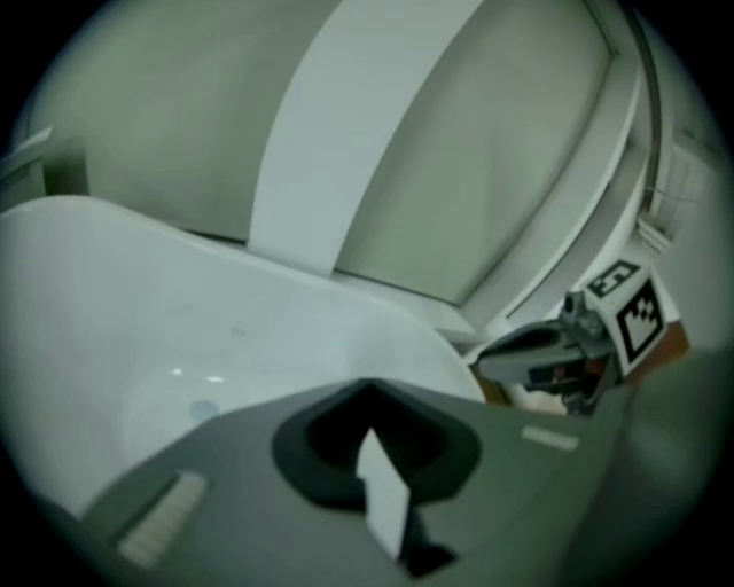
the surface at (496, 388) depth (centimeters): 37
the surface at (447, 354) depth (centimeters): 44
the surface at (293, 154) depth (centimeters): 24
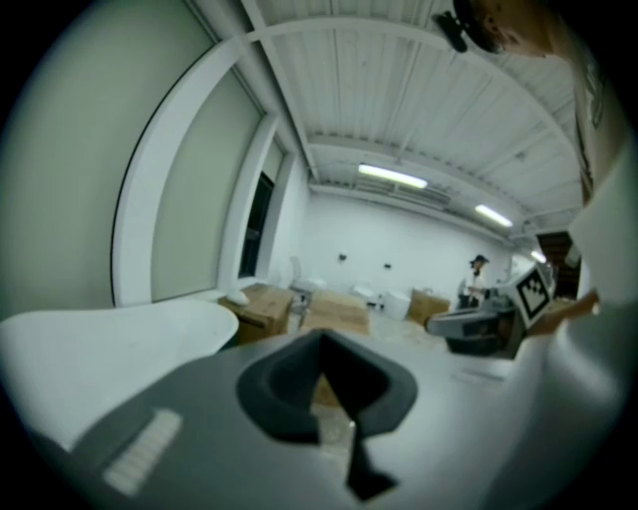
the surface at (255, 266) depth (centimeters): 231
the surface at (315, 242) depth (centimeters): 378
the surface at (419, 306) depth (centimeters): 306
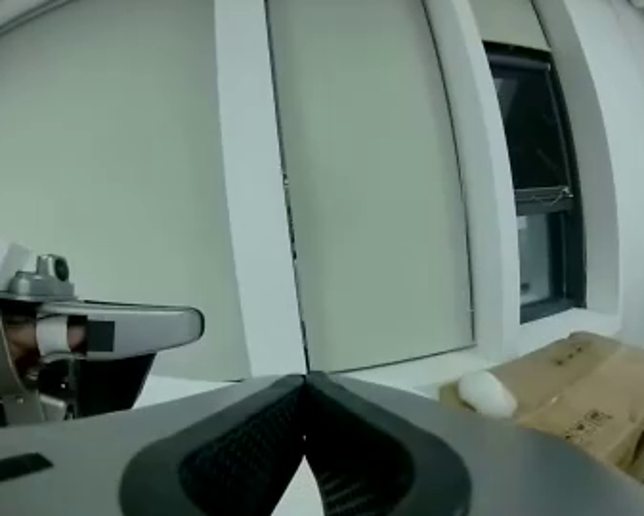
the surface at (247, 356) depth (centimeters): 118
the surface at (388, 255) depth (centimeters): 122
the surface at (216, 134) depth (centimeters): 109
